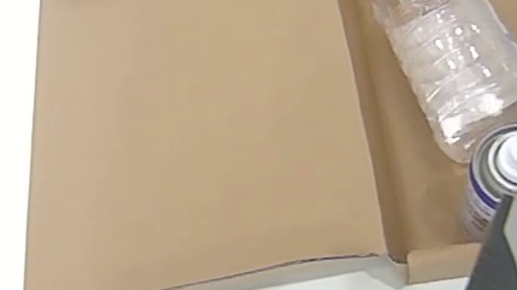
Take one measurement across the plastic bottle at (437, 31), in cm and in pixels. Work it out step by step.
Real size ≈ 6.1 cm
Endpoints: (396, 52), (491, 5)
Size in pixels = √((491 - 396)² + (52 - 5)²) = 106 px
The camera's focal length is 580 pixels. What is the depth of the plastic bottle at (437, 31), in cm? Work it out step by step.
Depth = focal length · real size / size in pixels = 580 · 6.1 / 106 = 33.4 cm
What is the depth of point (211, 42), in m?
0.42
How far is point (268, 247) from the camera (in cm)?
34.1
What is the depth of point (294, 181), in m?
0.35
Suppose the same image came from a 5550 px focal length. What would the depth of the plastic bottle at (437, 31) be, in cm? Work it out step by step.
Depth = focal length · real size / size in pixels = 5550 · 6.1 / 106 = 319.4 cm
